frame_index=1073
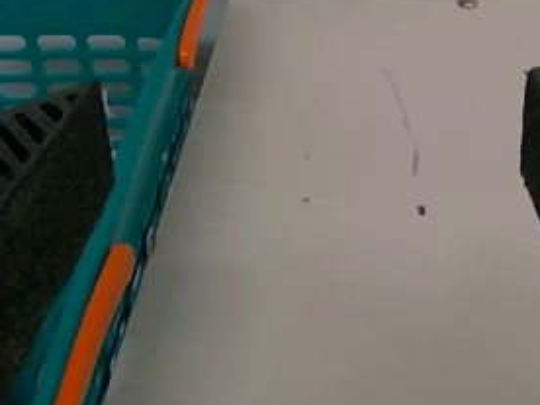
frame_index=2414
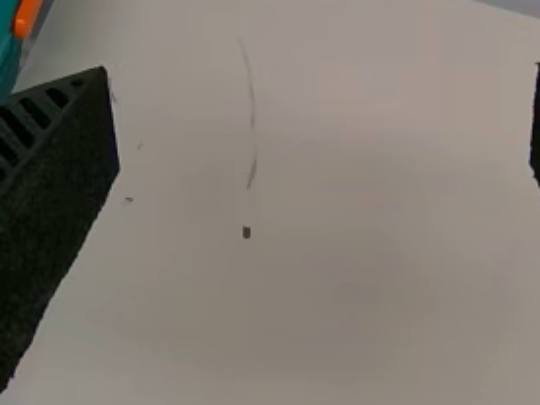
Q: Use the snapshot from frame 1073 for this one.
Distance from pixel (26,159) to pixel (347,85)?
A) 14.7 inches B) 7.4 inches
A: A
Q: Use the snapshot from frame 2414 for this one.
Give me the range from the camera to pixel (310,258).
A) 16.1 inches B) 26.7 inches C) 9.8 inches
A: A
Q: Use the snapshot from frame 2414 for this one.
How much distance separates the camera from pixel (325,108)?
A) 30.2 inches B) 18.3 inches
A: B
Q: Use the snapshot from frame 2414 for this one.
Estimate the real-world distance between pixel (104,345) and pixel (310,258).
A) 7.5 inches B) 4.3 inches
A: B
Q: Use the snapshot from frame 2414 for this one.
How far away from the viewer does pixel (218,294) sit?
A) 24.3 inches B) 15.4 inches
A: B
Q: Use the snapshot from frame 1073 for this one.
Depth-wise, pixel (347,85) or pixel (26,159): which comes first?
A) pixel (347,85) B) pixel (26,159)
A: B
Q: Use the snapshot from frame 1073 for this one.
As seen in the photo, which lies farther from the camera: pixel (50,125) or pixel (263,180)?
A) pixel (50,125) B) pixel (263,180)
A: B
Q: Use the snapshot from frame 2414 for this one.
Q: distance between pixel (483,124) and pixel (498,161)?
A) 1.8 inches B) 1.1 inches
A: B
